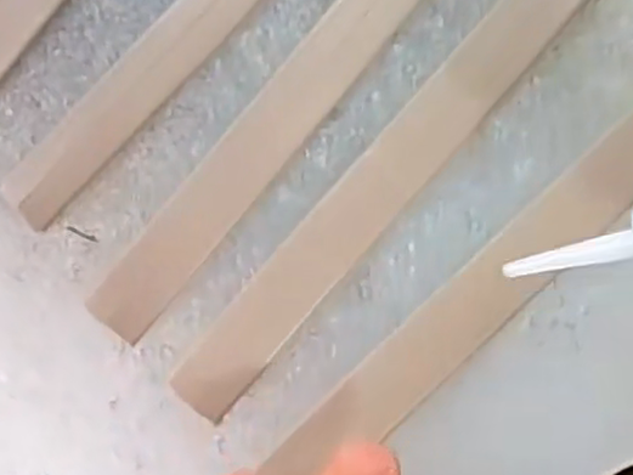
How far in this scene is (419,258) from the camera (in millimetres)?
187

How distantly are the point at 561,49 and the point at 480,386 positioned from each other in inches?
3.14

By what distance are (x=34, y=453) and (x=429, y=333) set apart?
0.312 ft

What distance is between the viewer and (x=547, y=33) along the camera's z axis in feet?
0.608

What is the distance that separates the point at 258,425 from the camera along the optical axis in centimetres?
18.5

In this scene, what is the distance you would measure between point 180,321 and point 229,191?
0.032 m

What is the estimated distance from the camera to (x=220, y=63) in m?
0.187

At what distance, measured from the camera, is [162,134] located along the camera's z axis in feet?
0.610

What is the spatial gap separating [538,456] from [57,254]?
0.388ft

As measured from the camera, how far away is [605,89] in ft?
0.620

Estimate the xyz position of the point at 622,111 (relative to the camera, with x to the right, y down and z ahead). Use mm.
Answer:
(70, -29, 189)

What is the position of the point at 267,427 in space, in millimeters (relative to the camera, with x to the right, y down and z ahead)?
(-11, 43, 185)

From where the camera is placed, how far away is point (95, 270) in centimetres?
18.4

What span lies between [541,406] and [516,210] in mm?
44

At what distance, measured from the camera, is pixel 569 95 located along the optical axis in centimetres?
18.9

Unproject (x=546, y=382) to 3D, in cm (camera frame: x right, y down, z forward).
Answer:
(5.1, 3.2, 18.8)

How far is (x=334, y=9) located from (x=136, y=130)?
55mm

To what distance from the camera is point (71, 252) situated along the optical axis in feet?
0.605
